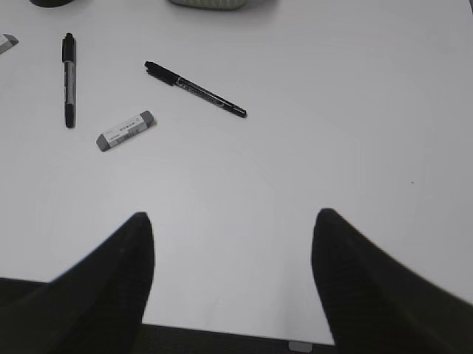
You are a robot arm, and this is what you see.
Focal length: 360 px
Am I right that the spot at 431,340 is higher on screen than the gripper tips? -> No.
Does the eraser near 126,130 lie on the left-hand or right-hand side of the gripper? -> Left!
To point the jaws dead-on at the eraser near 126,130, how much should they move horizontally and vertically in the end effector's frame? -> The gripper should go 11 centimetres left and 6 centimetres down.
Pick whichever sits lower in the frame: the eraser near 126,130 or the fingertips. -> The fingertips are lower in the frame.
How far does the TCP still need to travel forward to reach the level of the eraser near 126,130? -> 27 centimetres or so.
